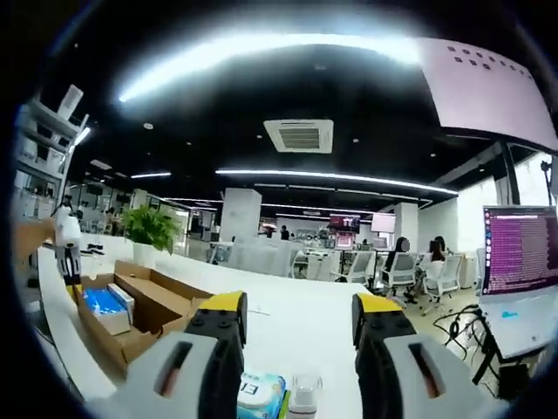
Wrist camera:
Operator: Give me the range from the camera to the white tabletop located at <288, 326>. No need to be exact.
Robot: 45 cm
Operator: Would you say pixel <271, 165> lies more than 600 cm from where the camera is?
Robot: no
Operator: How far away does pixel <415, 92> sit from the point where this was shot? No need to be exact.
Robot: 150 cm
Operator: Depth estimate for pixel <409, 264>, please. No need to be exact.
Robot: 235 cm
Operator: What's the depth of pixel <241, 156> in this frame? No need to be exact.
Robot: 361 cm
